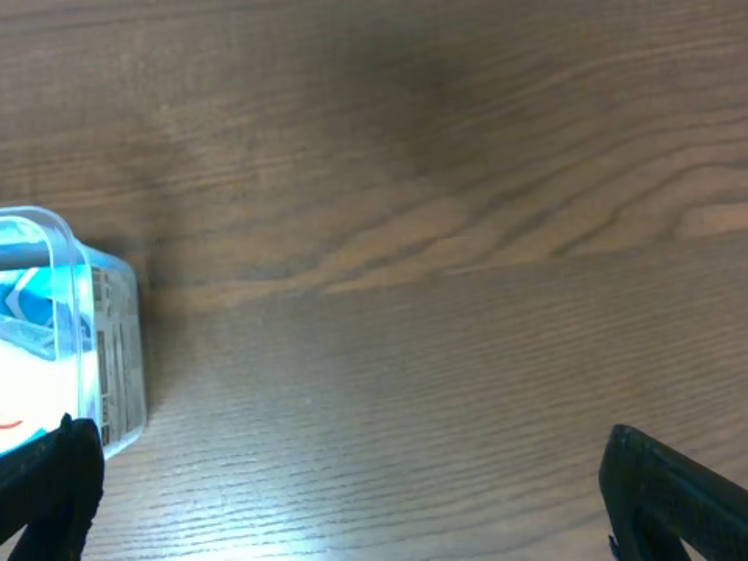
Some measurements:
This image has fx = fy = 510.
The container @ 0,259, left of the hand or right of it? Left
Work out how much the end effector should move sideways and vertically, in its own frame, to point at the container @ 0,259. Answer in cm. 19.0 centimeters left, then 3.2 centimeters down
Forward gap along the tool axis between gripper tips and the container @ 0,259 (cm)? Around 17.7 centimeters
